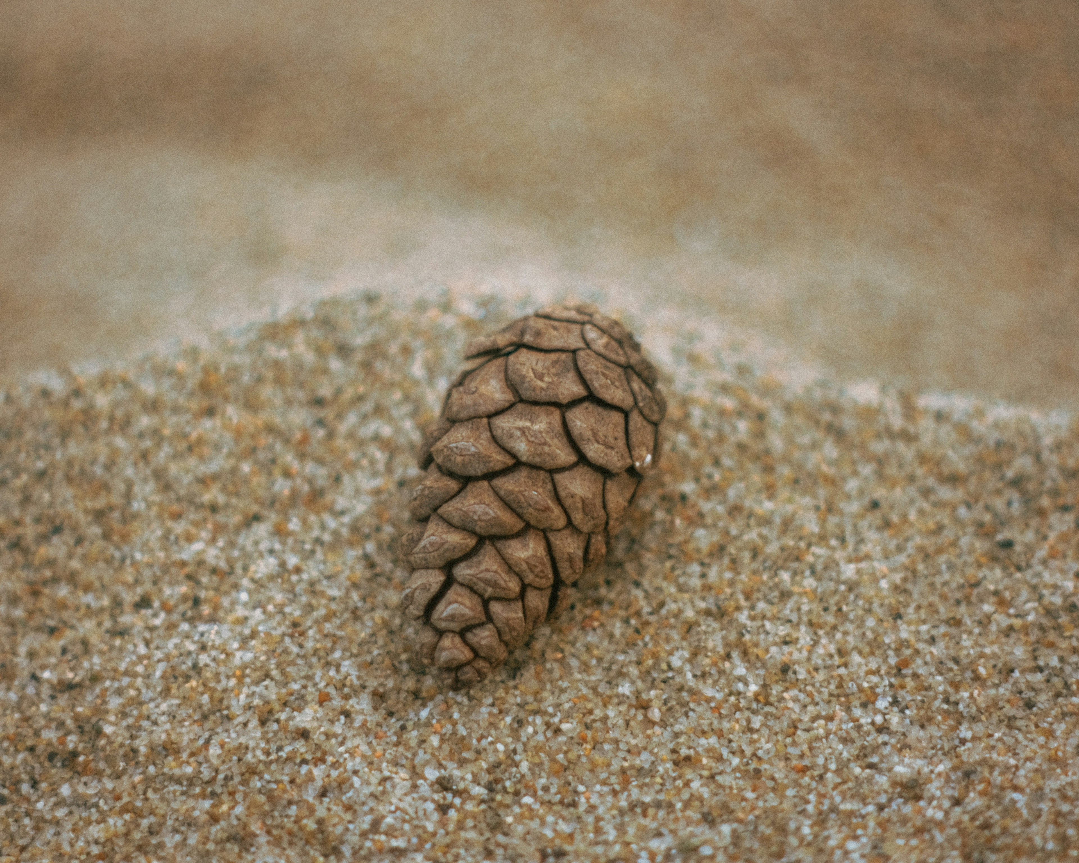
Determine whether the brown pine cone at column 525, row 482 is narrower than 10 mm. Format: JSON
=> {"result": false}
the depth at the brown pine cone at column 525, row 482? [millimetres] Format: JSON
=> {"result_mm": 94}
